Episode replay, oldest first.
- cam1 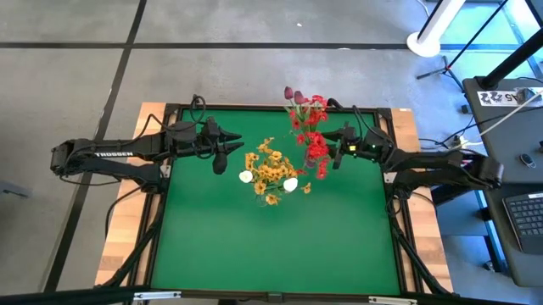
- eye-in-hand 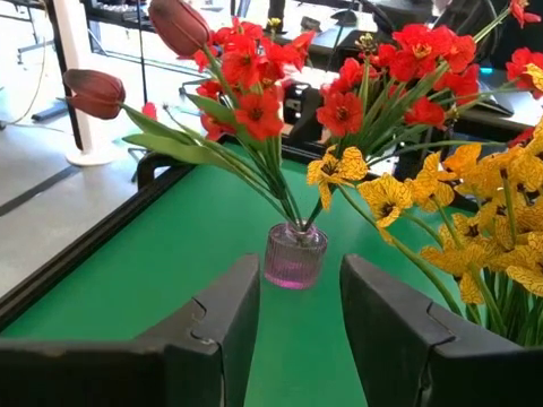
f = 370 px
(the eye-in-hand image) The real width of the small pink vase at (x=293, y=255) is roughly 2.6 inches.
